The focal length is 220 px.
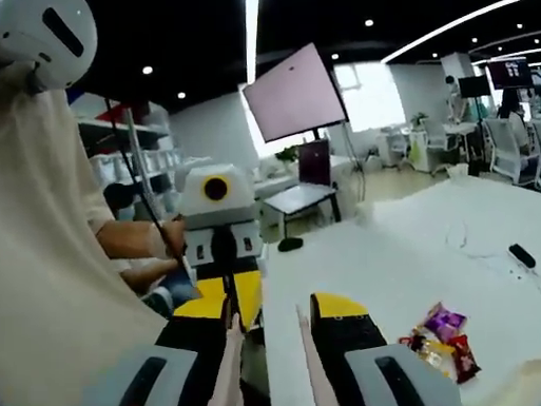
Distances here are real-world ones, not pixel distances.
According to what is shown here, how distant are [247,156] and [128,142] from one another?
9.055 ft

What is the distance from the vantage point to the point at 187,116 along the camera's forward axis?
451.8 cm

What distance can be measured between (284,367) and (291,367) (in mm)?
15

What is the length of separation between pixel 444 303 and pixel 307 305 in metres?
0.34

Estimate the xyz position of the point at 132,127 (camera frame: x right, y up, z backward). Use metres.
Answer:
(-1.382, 0.740, -1.827)

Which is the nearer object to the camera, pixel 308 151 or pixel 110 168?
pixel 308 151

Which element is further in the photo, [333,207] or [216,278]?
[333,207]

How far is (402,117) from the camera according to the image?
4.52m

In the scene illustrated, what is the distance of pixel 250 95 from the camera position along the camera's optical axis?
1.16m

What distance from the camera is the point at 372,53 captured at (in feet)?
13.18

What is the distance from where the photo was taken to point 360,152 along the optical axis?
4788 mm

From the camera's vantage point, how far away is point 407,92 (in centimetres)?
435.8

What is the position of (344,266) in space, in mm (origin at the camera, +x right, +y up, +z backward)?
(221, -193, -631)

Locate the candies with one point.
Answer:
(441,342)

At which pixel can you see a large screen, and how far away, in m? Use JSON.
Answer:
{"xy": [293, 94], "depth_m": 0.924}

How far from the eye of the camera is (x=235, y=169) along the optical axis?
0.22 meters

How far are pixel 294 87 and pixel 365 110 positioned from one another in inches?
179.67

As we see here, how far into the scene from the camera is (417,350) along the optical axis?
270 millimetres
